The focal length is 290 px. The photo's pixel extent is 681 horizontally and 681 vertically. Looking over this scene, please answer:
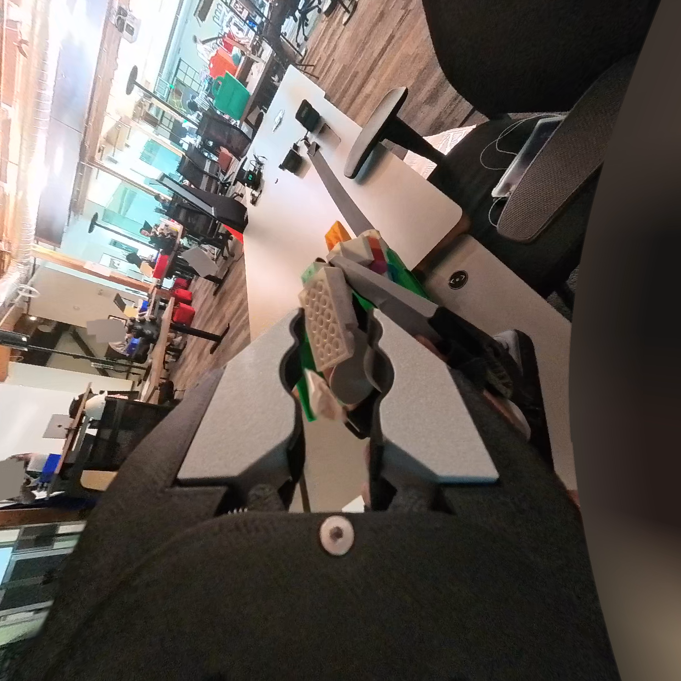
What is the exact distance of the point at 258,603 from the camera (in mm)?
43

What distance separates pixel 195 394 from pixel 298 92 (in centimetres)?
213.2

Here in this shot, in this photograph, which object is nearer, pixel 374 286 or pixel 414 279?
pixel 374 286

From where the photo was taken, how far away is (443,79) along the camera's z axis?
68.93 inches

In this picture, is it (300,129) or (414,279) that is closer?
(414,279)

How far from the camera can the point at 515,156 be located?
68.5 centimetres

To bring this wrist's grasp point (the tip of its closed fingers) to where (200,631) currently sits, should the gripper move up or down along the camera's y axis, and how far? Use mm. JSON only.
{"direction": "down", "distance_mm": 56}

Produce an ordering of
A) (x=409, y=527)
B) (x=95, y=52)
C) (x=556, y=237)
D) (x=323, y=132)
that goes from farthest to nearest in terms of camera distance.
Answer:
1. (x=95, y=52)
2. (x=323, y=132)
3. (x=556, y=237)
4. (x=409, y=527)

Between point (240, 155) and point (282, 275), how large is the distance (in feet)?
12.29

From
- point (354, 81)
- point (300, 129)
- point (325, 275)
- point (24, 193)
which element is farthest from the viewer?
point (24, 193)

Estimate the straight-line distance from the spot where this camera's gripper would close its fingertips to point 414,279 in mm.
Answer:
394

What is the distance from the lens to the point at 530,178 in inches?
15.29

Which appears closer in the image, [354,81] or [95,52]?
[354,81]

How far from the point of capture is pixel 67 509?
12.089 ft

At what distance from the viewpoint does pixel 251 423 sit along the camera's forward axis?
0.07 meters

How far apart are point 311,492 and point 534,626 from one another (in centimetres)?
65.5

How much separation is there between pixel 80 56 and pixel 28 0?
59.4 centimetres

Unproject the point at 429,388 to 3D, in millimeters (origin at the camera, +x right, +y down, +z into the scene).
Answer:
(27, 15, 87)

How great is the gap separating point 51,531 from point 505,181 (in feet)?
16.06

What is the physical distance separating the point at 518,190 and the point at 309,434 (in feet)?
2.01

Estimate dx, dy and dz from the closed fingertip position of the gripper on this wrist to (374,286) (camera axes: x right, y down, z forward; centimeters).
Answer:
(1.8, -1.5, 0.6)

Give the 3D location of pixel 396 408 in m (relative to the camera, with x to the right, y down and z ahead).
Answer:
(0.016, 0.019, 0.080)

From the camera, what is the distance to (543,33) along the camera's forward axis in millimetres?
482

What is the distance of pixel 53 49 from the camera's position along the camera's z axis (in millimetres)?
3734

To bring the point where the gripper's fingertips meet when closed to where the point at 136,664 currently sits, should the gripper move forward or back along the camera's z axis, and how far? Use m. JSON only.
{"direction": "back", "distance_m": 0.115}

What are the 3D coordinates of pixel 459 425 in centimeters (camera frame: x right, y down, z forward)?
(3.2, 2.2, 7.5)

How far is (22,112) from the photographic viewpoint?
405.6cm
